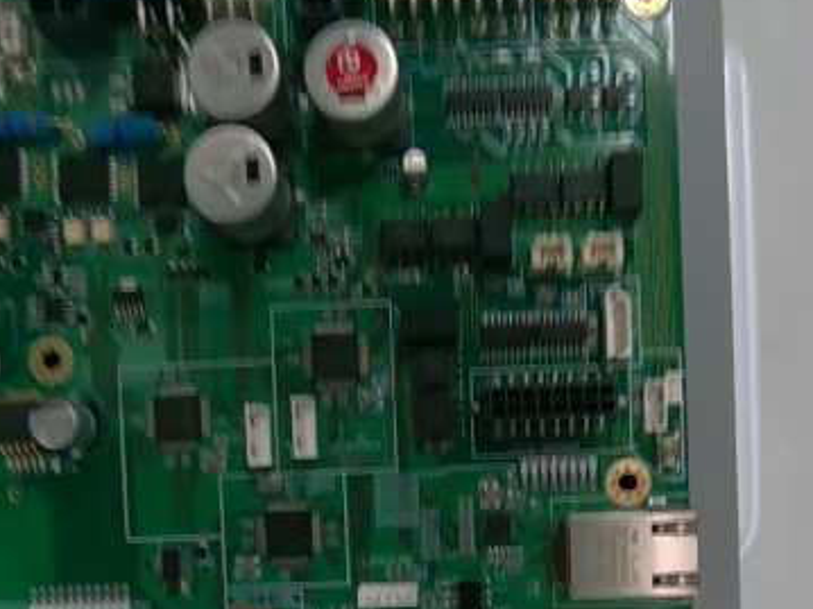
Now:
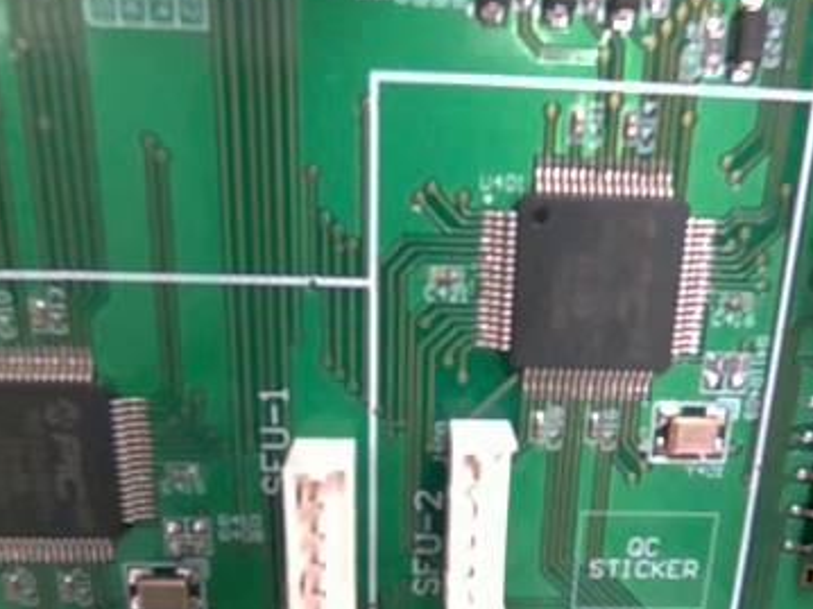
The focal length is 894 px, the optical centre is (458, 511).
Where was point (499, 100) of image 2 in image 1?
[304, 311]
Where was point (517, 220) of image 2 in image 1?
[311, 341]
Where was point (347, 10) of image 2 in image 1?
[264, 294]
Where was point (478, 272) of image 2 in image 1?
[302, 355]
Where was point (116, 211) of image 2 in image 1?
[204, 347]
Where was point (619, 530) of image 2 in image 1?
[353, 432]
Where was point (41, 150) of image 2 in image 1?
[186, 333]
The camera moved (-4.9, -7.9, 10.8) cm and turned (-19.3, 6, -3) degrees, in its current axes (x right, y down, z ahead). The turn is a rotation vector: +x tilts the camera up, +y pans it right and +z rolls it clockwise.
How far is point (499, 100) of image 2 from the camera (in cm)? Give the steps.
In image 1: (304, 311)
Lens distortion: small
Without the rotation = (304, 311) rotated by (19.3, -6, 3) degrees = (194, -69)
Shift in x = 194 - 499 = -305 px
Pixels from centre = 194 - 458 = -264 px
Depth = (focal length × move right - pixels from centre × move ahead) / shift = (894 × (-4.9) - (-264) × 10.8) / (-305) = (-4380.6 - (-2851.2)) / (-305) = -1529.4 / (-305) = 5.0 cm
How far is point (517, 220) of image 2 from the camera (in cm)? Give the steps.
In image 1: (311, 341)
Lens distortion: small
Without the rotation = (311, 341) rotated by (19.3, -6, 3) degrees = (204, -28)
Shift in x = 204 - 517 = -313 px
Pixels from centre = 204 - 458 = -254 px
Depth = (focal length × move right - pixels from centre × move ahead) / shift = (894 × (-4.9) - (-254) × 10.8) / (-313) = (-4380.6 - (-2743.2)) / (-313) = -1637.4 / (-313) = 5.2 cm
